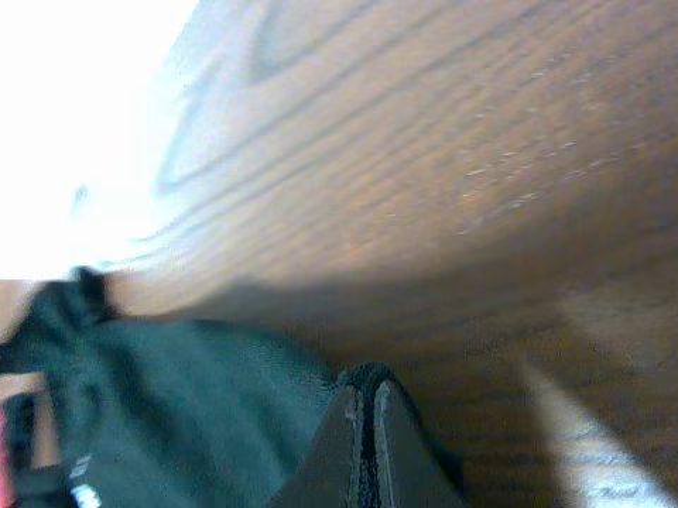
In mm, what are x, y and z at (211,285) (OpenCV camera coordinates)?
(-68, 17, 250)

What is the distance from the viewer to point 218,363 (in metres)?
0.221

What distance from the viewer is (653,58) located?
0.292 ft

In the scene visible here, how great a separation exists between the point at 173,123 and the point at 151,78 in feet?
0.241

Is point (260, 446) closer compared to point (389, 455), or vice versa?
point (389, 455)

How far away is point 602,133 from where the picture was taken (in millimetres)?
96

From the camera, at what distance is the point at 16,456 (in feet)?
2.103

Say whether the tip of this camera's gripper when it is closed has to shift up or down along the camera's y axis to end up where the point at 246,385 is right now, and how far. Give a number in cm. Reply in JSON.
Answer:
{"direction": "down", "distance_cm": 2.2}

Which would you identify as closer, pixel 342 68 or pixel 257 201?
pixel 342 68

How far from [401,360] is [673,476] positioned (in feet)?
0.237

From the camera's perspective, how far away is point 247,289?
0.714 feet

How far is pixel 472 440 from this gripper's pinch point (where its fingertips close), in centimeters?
4.0

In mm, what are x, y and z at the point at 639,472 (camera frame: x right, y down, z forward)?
(60, 44, 87)

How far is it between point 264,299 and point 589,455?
0.142 m

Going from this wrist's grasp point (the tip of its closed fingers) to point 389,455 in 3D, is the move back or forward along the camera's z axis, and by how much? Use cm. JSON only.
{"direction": "back", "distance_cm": 3.0}

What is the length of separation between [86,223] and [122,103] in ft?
0.507

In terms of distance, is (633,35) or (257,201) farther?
(257,201)

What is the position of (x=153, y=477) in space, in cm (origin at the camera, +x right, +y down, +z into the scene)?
(-10.4, 12.6, 26.4)

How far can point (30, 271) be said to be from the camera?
88.1 cm

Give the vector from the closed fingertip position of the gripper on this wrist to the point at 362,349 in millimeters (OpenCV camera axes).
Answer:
(2, -3, 58)

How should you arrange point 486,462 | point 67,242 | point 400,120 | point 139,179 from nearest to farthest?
point 486,462
point 400,120
point 139,179
point 67,242

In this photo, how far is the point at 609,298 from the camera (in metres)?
0.093

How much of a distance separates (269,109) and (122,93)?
27.6 cm

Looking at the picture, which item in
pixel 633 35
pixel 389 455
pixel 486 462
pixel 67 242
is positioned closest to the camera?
pixel 389 455

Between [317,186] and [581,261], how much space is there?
106 mm

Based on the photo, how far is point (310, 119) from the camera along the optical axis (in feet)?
0.609

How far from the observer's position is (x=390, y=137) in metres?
0.149
